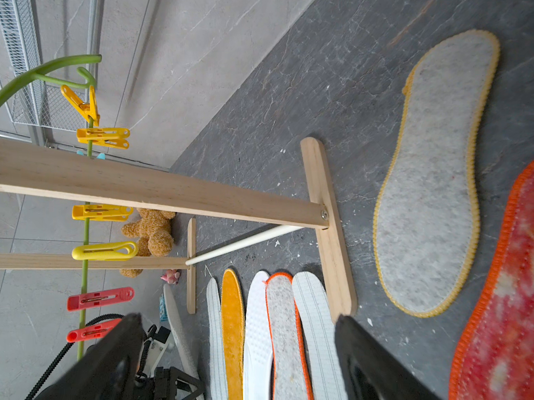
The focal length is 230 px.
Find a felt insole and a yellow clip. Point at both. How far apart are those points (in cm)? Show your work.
Felt insole: pixel (427, 210), depth ≈ 20.7 cm
Yellow clip: pixel (93, 252), depth ≈ 21.3 cm
Difference in the image plane ≈ 30.4 cm
Depth difference = 21.3 − 20.7 = 0.6 cm
Straight-line distance = √(difference in the image plane² + depth difference²) = √(30.4² + 0.6²) = 30.4 cm
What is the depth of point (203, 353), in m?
0.509
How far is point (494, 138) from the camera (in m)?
0.187
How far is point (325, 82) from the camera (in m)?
0.334
